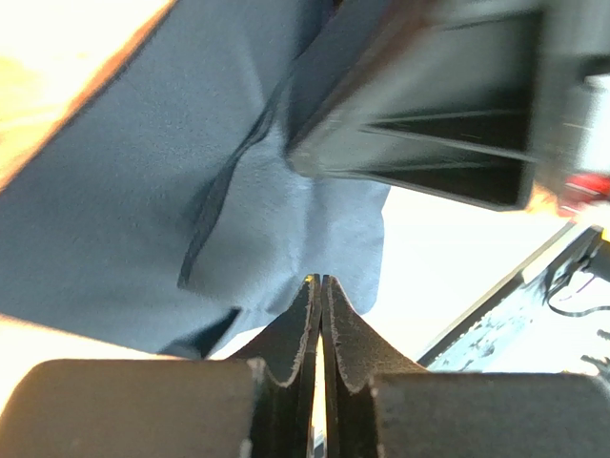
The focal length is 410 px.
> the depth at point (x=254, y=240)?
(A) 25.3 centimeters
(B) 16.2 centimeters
B
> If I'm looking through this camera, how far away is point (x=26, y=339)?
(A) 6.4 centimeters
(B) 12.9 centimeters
B
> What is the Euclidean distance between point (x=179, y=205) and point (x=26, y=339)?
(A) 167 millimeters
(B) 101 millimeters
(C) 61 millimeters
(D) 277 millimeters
C
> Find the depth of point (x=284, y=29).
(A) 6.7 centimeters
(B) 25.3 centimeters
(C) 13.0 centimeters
C
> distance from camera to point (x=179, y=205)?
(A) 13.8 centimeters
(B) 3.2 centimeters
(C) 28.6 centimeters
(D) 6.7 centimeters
A
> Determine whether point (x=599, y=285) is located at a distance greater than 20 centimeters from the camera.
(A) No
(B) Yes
B
